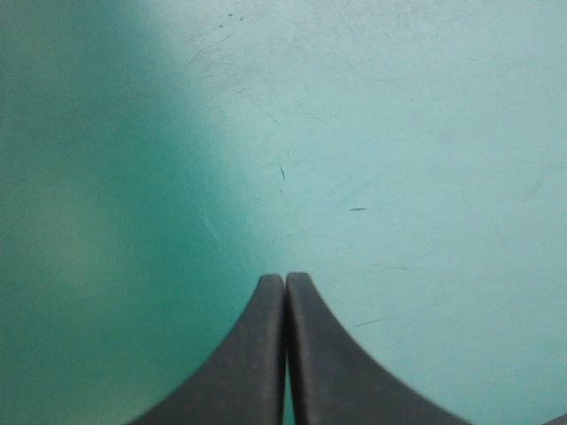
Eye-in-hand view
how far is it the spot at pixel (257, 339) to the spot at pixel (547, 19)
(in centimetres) Approx. 31.9 centimeters
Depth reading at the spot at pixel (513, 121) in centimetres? Approx. 26.6 centimeters
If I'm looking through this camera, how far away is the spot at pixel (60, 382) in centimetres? Approx. 21.7 centimeters
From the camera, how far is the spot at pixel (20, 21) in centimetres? Approx. 32.4 centimeters
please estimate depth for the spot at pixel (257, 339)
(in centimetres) Approx. 8.3 centimeters
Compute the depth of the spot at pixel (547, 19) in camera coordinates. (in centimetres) Approx. 29.9 centimeters
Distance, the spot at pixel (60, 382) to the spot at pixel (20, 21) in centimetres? Approx. 25.6 centimeters
